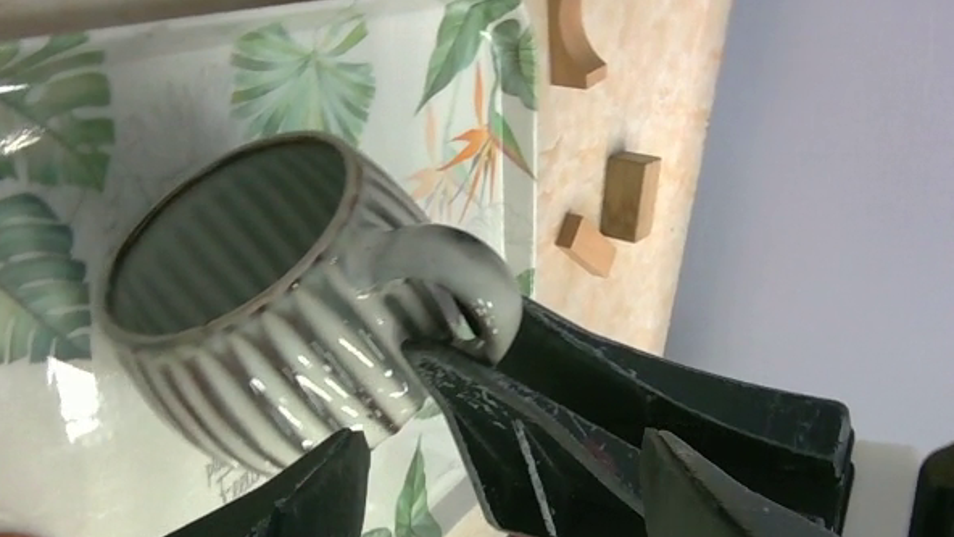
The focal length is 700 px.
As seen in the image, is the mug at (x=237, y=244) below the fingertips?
No.
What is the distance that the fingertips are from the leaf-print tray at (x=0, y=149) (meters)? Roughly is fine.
Around 0.16 meters.
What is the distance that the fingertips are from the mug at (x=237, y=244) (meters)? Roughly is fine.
Around 0.12 meters.
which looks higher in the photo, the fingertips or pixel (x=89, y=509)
The fingertips.
